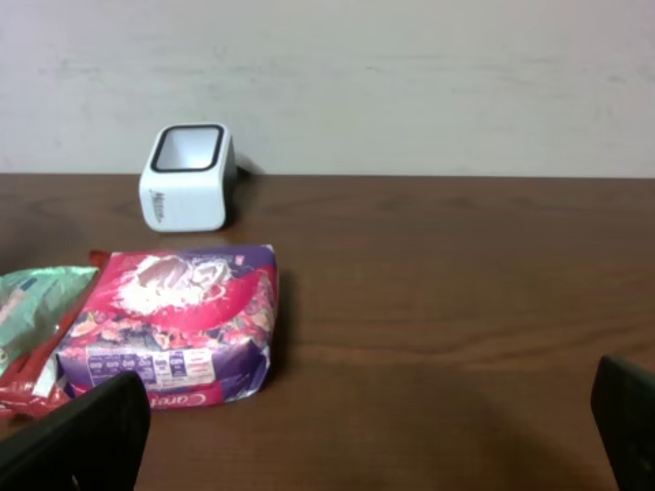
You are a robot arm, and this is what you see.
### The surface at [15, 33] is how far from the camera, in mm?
Roughly 566 mm

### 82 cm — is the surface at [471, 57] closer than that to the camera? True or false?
True

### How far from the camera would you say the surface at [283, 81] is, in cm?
Roughly 55.8 cm

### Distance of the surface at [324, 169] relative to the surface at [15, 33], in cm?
Roughly 41.0 cm

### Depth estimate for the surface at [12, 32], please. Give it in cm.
Roughly 56.6 cm

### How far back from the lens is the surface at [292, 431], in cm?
Roughly 27.7 cm

